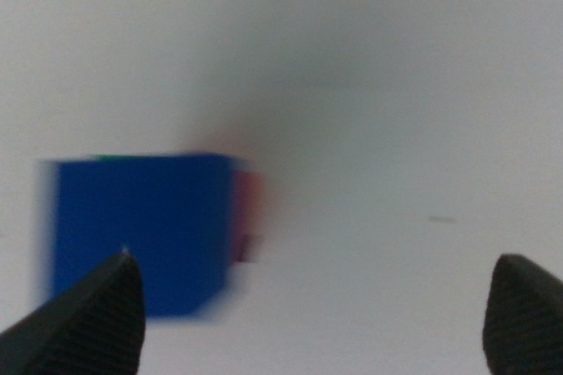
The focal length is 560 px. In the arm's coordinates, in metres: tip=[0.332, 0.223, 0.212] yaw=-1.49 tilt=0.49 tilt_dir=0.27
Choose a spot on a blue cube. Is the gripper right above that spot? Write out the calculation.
Blue cube: pixel (137, 233)
Spot straight below the gripper: (331, 251)
Gap right in the image ≈ -0.058 m
Gap up in the image ≈ 0.013 m
Image right, in the arm's axes = (cos(yaw), sin(yaw)) = (cos(-1.49), sin(-1.49)) = (0.081, -0.997)
Image up, in the arm's axes = (-sin(yaw), cos(yaw)) = (0.997, 0.081)
Move = gap right × image right + gap up × image up = -0.058 × (0.081, -0.997) + 0.013 × (0.997, 0.081) = (0.008, 0.059) m
New position = tip + move = (0.332, 0.223) + (0.008, 0.059) = (0.340, 0.282) m
Distance to move = √(0.008² + 0.059²) = 0.060 m
Lined up (within 0.02 m)? 0.060 ≥ 0.02, so no
